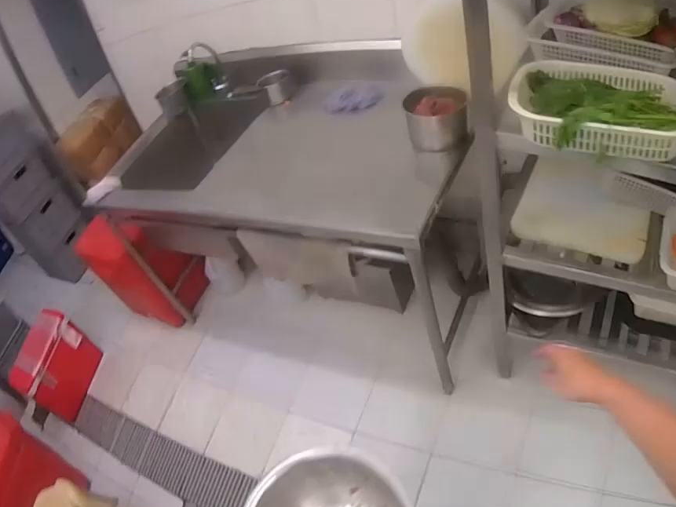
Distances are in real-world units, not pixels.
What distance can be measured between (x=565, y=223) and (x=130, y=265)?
1854 millimetres

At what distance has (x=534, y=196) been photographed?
1174mm

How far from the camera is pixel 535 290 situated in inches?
54.10

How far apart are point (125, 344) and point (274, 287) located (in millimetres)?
904

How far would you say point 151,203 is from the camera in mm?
1624

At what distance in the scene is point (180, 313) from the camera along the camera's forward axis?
234.8 cm

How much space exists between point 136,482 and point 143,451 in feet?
0.50

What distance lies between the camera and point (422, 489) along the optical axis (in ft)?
5.37

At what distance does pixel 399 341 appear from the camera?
74.64 inches

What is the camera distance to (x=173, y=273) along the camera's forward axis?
7.118 ft

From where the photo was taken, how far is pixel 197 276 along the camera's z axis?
2.28 meters

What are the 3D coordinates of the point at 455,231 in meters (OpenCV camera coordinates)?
(0.477, -0.093, 1.956)

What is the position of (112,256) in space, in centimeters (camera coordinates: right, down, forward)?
(-106.6, -2.9, 208.5)

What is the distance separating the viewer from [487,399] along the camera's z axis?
5.463 feet

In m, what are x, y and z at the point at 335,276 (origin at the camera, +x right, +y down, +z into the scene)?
(-0.007, 0.064, 1.353)
